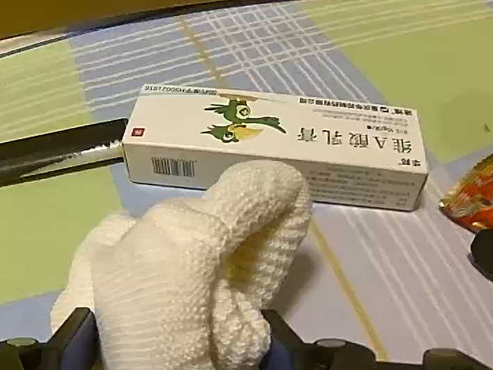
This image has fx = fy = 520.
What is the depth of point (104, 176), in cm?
23.1
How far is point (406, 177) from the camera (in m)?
0.19
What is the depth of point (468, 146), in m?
0.23
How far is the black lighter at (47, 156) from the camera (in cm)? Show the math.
True span ≈ 2.1 cm
Edges: (43, 134), (52, 177)
Span in pixels = √((52 - 43)² + (177 - 134)²) = 44 px
Distance = focal length · true span / span in pixels = 520 · 2.1 / 44 = 24.8 cm
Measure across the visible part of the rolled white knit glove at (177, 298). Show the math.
True span ≈ 5.8 cm
Edges: (71, 265), (268, 327)
Span in pixels = √((268 - 71)² + (327 - 265)²) = 207 px
